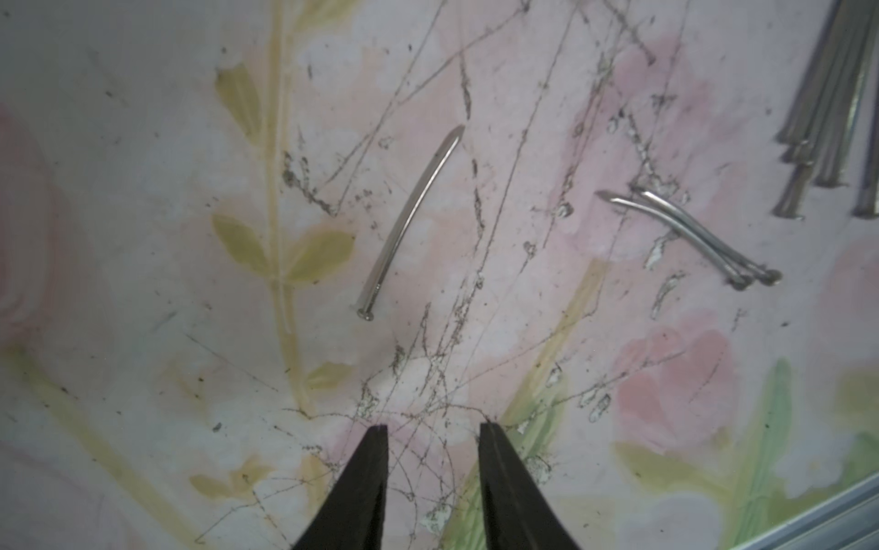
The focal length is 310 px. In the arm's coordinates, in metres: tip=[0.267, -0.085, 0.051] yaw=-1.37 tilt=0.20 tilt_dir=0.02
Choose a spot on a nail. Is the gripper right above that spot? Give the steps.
Nail: pixel (382, 264)
Spot straight below the gripper: (430, 366)
Offset right in the picture ≈ -0.018 m
Offset up in the picture ≈ 0.043 m
Picture right, in the arm's axes = (cos(yaw), sin(yaw)) = (cos(-1.37), sin(-1.37)) = (0.199, -0.980)
Picture up, in the arm's axes = (-sin(yaw), cos(yaw)) = (0.980, 0.199)
Move = offset right * picture right + offset up * picture up = -0.018 * (0.199, -0.980) + 0.043 * (0.980, 0.199) = (0.039, 0.026) m
Goal = tip + move = (0.267, -0.085) + (0.039, 0.026) = (0.306, -0.059) m
Length of the move = sqrt(0.039^2 + 0.026^2) = 0.047 m
Lined up (within 0.02 m)? 0.047 >= 0.02, so no
